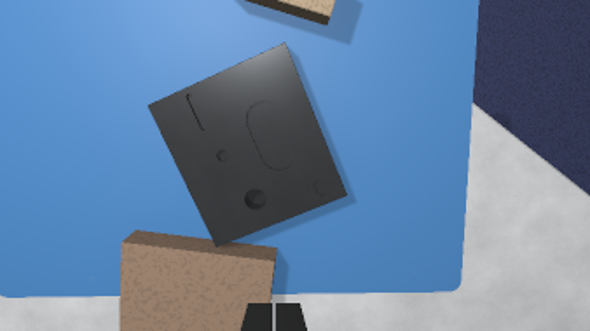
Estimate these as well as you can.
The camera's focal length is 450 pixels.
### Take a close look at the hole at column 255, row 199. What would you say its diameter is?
about 2 cm

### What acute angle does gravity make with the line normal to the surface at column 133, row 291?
about 0 degrees

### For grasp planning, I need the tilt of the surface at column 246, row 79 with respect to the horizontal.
about 0 degrees

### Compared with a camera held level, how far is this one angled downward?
about 80 degrees

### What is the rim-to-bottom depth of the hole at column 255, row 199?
about 2 cm

